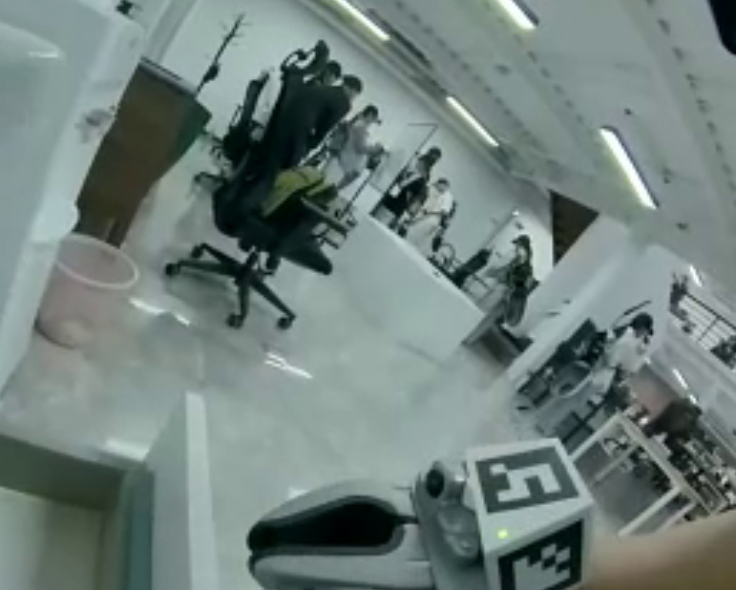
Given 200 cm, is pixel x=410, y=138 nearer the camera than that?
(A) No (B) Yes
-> A
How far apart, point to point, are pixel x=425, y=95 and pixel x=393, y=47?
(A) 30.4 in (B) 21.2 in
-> A
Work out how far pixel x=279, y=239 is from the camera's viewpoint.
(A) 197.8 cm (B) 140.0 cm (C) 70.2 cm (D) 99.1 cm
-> A
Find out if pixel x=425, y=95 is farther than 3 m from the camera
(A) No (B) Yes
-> B
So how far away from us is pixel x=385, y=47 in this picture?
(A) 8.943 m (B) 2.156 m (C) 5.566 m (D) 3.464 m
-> C
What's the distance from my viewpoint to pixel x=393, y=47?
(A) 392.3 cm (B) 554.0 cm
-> B
